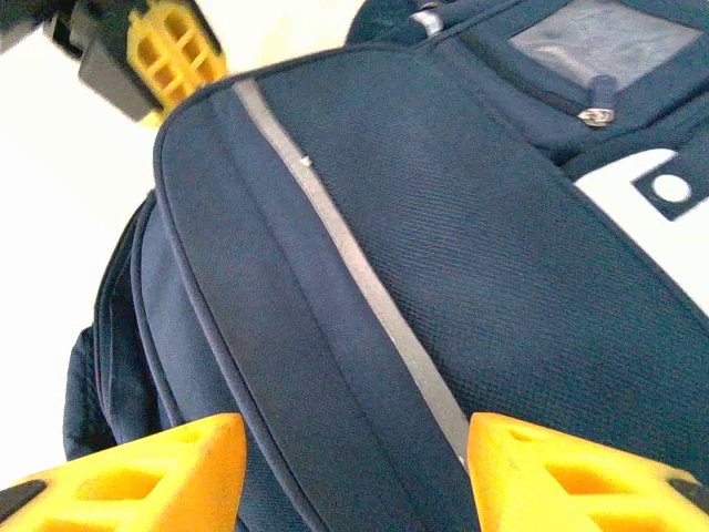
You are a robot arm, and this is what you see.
- closest to cam between the surface at (468,493) and the surface at (278,255)?
- the surface at (468,493)
- closest to cam between the surface at (510,82) and the surface at (701,270)?
- the surface at (701,270)
- closest to cam between the surface at (670,175) and the surface at (62,488)?
- the surface at (62,488)
- Estimate the distance that separates the surface at (62,488) and the surface at (468,493). Answer in centimeters. Round it. Write numbers in words.
- eleven centimetres
